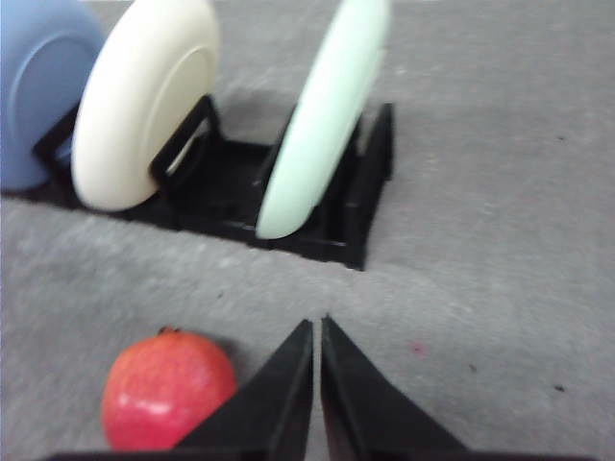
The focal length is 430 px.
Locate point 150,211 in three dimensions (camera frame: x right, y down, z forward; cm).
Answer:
(-15.2, -1.6, 39.9)

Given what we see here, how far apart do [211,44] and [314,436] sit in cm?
31.3

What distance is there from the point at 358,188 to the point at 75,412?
10.03 inches

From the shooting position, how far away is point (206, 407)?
24.3 centimetres

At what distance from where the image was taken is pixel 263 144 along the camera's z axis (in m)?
0.438

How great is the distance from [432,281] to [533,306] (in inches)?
2.83

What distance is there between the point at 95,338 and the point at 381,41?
0.303 m

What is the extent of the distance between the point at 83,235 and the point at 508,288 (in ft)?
1.247

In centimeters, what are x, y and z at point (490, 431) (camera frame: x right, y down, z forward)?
(10.7, 12.4, 26.8)

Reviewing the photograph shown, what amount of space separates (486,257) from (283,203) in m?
0.181

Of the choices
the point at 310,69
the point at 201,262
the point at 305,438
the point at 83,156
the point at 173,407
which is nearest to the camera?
the point at 305,438

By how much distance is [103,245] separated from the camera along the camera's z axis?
1.332 feet

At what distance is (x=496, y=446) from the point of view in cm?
26.3

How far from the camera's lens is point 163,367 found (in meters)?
0.245

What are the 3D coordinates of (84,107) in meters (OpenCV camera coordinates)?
(-0.147, -0.078, 0.278)

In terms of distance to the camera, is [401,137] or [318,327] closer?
[318,327]

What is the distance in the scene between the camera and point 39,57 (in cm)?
35.0

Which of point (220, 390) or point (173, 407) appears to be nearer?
point (173, 407)

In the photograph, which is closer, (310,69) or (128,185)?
(128,185)

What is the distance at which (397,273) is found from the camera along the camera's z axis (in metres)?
0.348

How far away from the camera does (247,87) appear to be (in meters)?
0.544

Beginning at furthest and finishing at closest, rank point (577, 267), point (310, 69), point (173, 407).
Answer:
1. point (310, 69)
2. point (577, 267)
3. point (173, 407)

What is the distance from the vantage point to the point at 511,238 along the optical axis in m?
0.355
